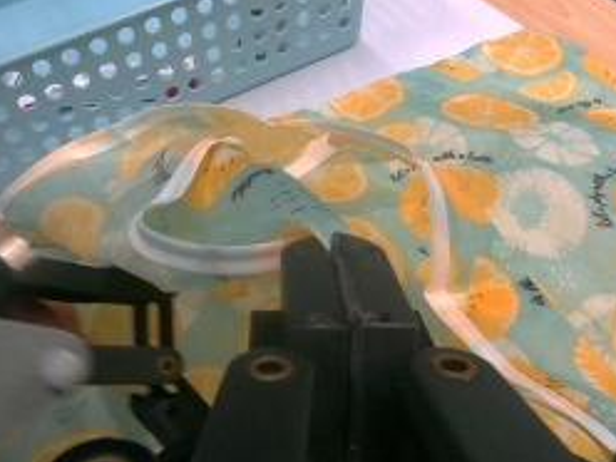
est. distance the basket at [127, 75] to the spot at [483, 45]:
21.6 centimeters
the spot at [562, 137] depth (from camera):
28.4 centimeters
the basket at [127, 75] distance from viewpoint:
29.1 centimeters
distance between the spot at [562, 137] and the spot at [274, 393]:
26.4 centimeters
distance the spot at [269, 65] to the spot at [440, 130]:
11.7 centimeters
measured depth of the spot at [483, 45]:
34.5 centimeters
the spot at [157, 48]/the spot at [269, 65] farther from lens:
the spot at [269, 65]
